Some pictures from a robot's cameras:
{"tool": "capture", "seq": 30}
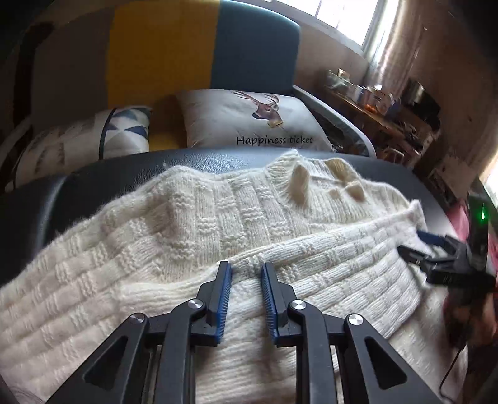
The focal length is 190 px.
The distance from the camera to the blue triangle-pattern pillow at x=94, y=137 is 0.348 meters.
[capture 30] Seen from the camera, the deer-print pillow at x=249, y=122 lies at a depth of 0.512 meters.
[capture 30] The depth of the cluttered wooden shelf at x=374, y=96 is 0.837 meters.
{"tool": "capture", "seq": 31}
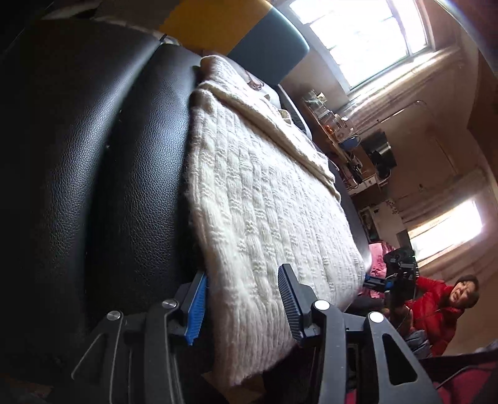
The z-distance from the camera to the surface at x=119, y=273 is 0.101 meters.
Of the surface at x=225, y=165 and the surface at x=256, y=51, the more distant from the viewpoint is the surface at x=256, y=51.
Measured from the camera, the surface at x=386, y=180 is 2.089 meters away.
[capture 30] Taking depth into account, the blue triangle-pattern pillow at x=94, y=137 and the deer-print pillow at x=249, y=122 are 0.440 meters apart.
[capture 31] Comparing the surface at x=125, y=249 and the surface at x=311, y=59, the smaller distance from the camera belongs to the surface at x=125, y=249.
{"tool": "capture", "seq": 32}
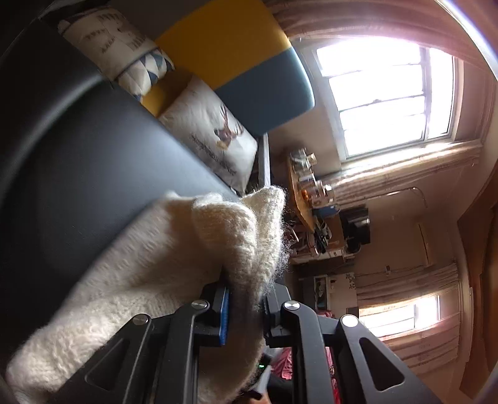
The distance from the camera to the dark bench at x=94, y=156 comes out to 0.212 meters.
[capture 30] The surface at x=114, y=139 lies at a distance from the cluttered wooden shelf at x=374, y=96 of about 1.360 meters.
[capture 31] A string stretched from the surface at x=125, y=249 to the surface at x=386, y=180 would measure 2.870 meters.
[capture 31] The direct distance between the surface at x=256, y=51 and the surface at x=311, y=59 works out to 0.612 meters.
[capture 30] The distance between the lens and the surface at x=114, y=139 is 0.367 meters.
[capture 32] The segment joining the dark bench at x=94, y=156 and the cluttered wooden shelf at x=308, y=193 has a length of 1.369 meters.
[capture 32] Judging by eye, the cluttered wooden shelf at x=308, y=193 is 1.384 meters from the camera.
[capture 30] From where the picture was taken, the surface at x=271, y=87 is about 0.654 meters away.
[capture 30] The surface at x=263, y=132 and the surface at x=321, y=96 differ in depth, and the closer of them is the surface at x=263, y=132.
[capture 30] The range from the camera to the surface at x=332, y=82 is 0.871 meters.
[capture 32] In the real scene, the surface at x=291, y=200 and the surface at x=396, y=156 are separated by 1.131 meters, point to point.
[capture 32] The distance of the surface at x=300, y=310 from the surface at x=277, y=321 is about 0.011 meters.
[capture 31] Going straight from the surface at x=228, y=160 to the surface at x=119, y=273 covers 0.152 meters.
